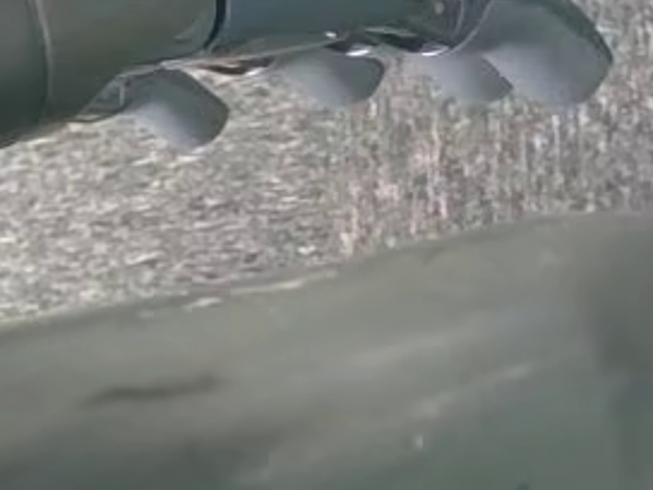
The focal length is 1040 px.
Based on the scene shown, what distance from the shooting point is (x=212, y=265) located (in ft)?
2.287

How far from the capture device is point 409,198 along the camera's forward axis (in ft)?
2.051

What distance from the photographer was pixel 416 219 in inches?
24.48

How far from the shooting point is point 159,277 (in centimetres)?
71.9

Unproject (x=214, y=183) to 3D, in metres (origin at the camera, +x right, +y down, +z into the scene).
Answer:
(-0.074, -0.040, 0.701)

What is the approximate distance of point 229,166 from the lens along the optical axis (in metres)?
0.697

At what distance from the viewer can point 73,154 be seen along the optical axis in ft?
2.542

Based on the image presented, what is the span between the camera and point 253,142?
0.689 m

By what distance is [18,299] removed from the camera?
78.7 cm

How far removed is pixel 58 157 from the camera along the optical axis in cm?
78.2
